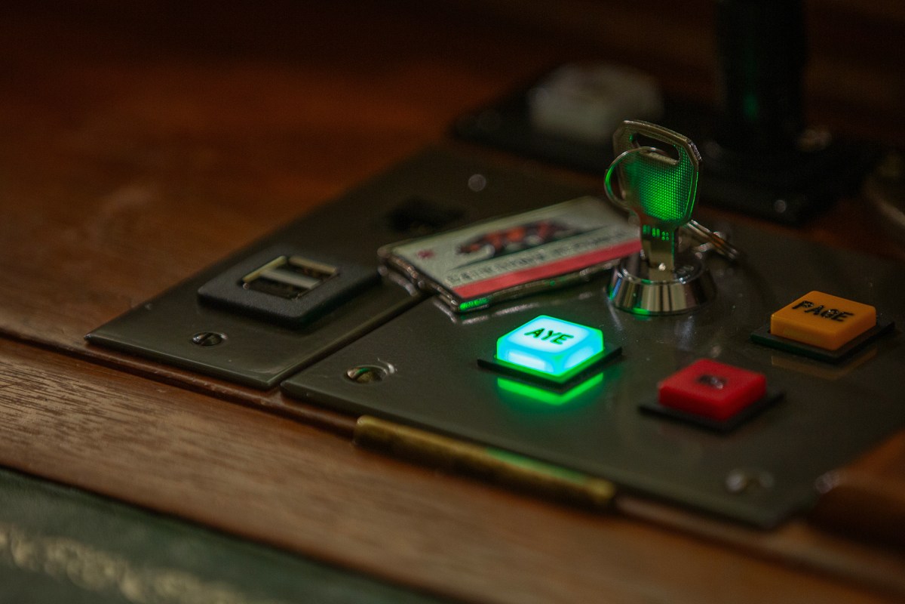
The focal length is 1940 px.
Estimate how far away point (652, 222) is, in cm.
43.7
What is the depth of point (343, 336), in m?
0.44
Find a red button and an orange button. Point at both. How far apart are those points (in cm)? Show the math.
Red button: pixel (711, 389), depth ≈ 39.7 cm
Orange button: pixel (823, 321), depth ≈ 41.8 cm
Offset in the image plane ≈ 3.0 cm
Depth offset = 41.8 - 39.7 = 2.1 cm
Straight-line distance = √(offset in the image plane² + depth offset²) = √(3.0² + 2.1²) = 3.7 cm
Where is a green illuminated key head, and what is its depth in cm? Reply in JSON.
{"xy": [657, 173], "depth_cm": 43.2}
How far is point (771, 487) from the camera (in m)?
0.38
